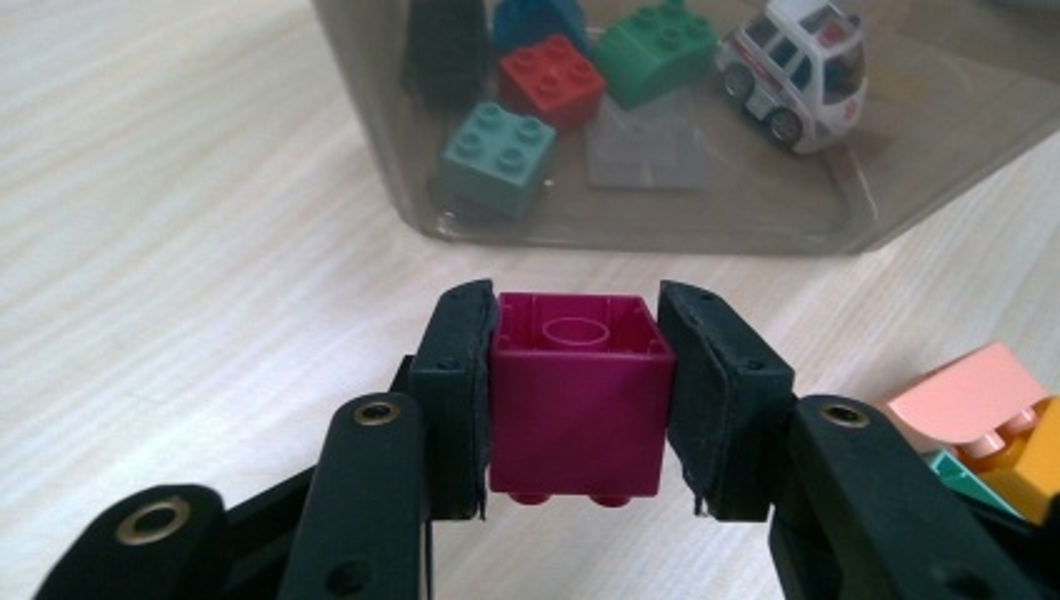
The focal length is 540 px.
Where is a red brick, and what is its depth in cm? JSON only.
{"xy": [553, 78], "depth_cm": 12.9}
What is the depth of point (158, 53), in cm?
24.2
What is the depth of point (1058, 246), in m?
0.225
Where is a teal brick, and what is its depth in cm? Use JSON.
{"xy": [501, 151], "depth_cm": 15.5}
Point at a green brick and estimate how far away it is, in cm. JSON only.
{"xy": [656, 46], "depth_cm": 11.8}
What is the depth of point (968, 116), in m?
0.140
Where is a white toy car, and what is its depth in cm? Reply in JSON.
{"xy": [801, 66], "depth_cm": 12.3}
